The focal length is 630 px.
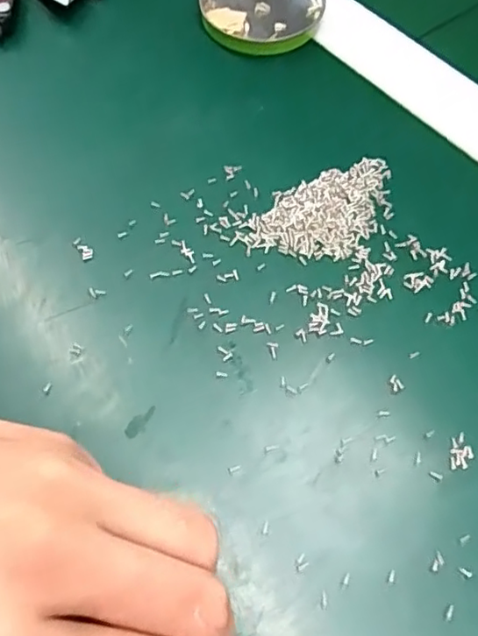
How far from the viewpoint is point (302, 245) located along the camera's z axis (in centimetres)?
26.9

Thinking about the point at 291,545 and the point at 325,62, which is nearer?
the point at 291,545

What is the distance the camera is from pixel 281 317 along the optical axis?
0.254m

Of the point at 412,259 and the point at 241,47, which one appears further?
the point at 241,47

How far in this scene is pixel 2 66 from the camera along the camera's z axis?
32.1cm

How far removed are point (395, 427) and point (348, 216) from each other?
95mm

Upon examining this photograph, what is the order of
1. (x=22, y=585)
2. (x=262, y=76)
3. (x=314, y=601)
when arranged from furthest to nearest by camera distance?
(x=262, y=76), (x=314, y=601), (x=22, y=585)

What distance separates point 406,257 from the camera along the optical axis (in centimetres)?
26.9

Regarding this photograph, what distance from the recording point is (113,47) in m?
0.330

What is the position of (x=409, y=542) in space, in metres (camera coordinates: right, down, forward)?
(0.057, 0.076, 0.216)

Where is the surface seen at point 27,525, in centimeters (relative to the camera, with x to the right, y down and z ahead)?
(-4.5, 4.4, 13.2)

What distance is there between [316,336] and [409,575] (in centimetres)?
9.1

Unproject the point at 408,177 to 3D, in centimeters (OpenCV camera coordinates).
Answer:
(7.8, -6.5, 29.1)

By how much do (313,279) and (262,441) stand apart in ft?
0.240

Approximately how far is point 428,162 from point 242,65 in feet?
0.357

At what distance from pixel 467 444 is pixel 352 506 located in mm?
49

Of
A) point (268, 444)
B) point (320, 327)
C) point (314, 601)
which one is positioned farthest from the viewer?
point (320, 327)

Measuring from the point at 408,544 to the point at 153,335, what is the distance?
0.120m

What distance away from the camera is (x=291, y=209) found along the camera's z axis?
27.6 cm

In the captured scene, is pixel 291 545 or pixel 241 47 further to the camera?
pixel 241 47

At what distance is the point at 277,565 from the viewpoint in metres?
0.211

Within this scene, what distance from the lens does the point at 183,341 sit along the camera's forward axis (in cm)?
24.8

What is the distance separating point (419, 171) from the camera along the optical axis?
0.966 feet
